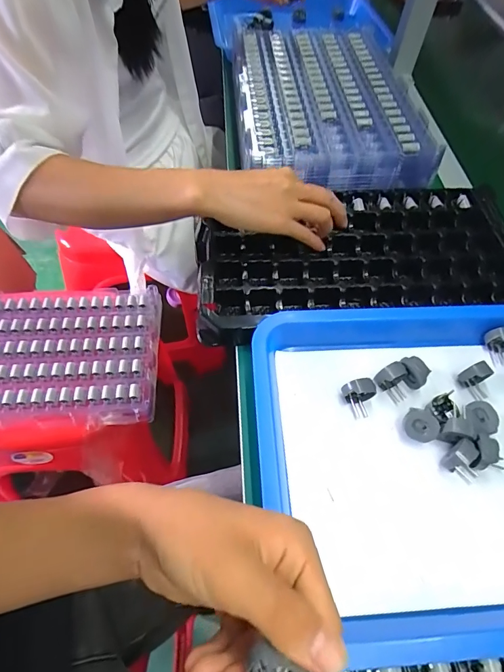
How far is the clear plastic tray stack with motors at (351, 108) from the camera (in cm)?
57.4
